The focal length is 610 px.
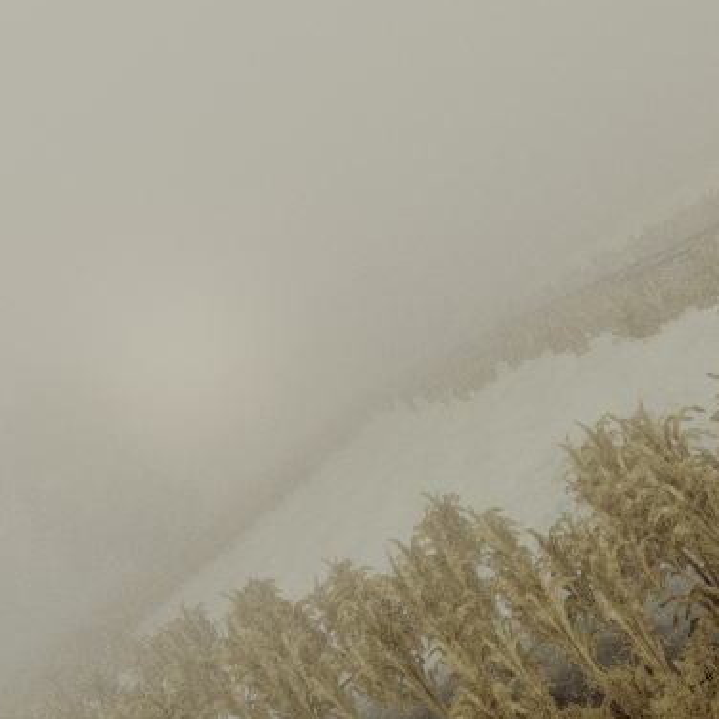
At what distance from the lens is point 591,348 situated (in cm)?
2361

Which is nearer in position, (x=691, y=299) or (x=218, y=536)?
(x=691, y=299)

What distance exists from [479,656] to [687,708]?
7.90ft

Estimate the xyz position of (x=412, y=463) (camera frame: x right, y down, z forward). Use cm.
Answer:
(223, 459, 2557)

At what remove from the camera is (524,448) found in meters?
17.5

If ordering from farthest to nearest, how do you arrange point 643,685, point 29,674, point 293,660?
point 29,674 → point 293,660 → point 643,685

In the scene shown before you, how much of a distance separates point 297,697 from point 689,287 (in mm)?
14764

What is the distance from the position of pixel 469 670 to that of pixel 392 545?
10.3 meters

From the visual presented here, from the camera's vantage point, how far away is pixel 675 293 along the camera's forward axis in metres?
18.5

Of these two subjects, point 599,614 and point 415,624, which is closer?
point 599,614

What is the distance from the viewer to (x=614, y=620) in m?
6.18

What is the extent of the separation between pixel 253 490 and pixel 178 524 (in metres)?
10.2

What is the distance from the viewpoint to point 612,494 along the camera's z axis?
7.78 metres

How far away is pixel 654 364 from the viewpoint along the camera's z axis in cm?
1690

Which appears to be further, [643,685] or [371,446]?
[371,446]

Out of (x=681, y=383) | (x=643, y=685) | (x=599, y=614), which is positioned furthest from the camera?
(x=681, y=383)

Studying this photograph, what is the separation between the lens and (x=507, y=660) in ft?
21.6

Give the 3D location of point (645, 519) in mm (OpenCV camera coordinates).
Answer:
(3638, 2069, 7516)

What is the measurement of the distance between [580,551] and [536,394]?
15.7 metres
